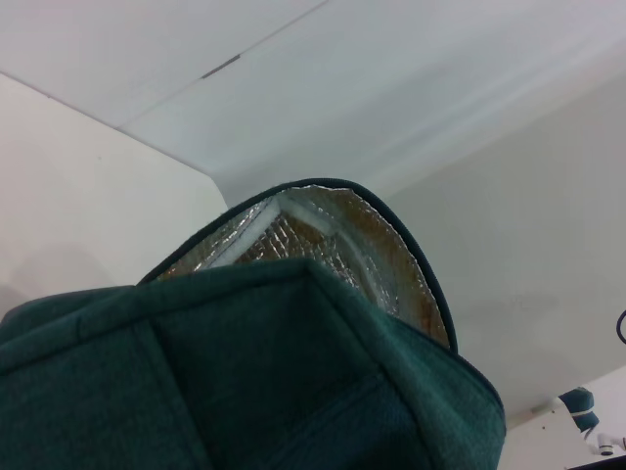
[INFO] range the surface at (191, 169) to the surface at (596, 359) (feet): 3.5
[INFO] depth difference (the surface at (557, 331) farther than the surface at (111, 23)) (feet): 3.1
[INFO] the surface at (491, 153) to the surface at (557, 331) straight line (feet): 1.4
